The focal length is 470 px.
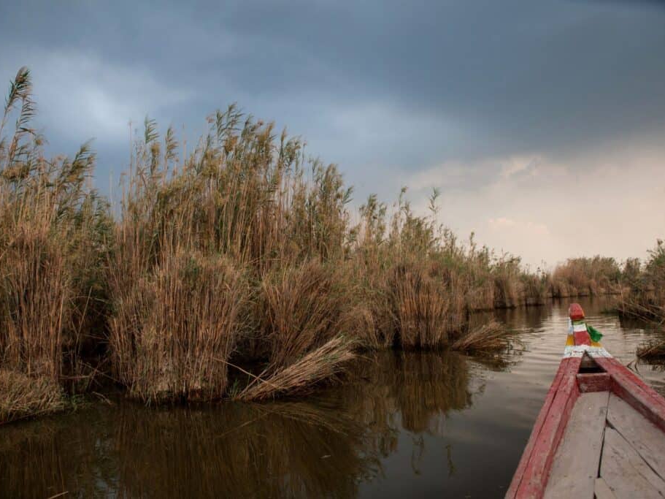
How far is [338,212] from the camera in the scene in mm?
9187

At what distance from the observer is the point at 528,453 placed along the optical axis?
2.65 metres

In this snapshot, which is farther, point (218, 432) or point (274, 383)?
point (274, 383)

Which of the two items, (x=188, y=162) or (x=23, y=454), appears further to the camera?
(x=188, y=162)

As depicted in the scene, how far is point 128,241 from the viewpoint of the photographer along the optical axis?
20.8 feet

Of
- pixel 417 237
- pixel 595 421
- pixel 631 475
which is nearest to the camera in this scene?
pixel 631 475

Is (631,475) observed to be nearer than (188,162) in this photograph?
Yes

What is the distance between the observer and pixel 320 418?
4.80m

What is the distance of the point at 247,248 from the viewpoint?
721cm

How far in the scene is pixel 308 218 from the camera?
8569mm

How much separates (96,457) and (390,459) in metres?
2.41

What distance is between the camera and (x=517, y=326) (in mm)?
11683

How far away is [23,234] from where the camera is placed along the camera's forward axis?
501cm

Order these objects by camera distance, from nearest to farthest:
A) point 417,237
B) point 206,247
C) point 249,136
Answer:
point 206,247 < point 249,136 < point 417,237

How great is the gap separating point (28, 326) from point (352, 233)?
6103 mm

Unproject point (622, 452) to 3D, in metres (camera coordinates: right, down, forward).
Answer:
(1.75, 1.22, 2.90)

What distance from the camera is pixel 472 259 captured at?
16145mm

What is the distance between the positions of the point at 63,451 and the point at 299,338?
9.18 feet

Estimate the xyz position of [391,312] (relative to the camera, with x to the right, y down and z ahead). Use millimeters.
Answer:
(1108, 1184, 8934)

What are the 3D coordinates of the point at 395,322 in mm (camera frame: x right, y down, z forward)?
(1191, 1393, 9046)

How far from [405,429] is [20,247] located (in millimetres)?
4422

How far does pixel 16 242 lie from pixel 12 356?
3.95 ft

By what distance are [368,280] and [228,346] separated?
4.04 meters
